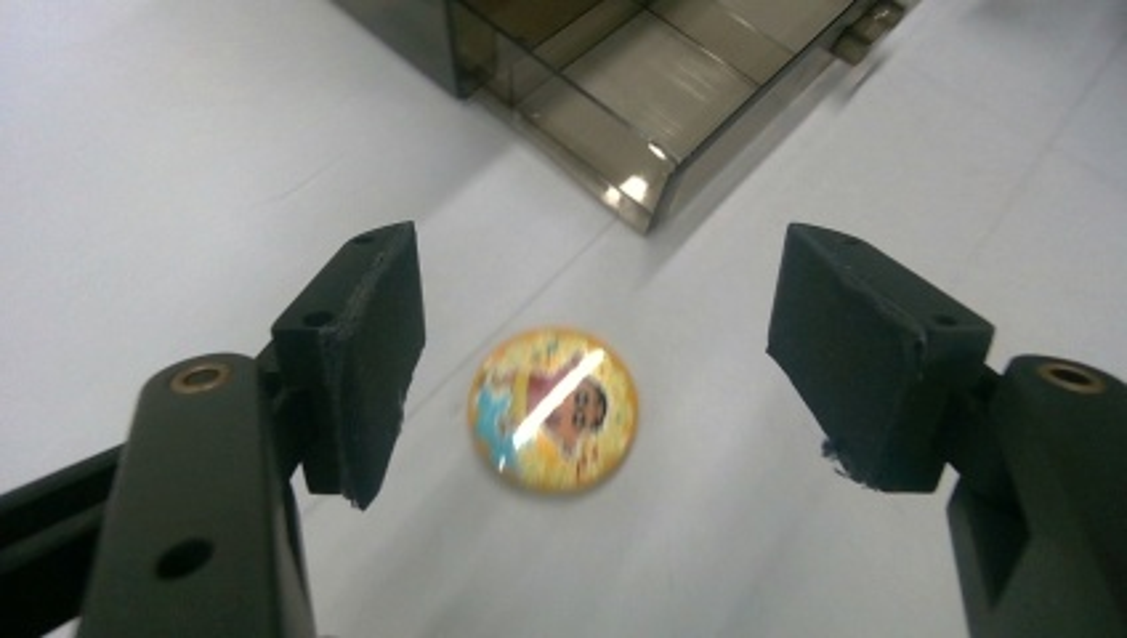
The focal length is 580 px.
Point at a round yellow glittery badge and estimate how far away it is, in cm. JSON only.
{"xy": [554, 400], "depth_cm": 14.9}
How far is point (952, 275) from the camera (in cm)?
18.0
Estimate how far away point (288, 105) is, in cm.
19.5
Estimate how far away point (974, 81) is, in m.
0.22
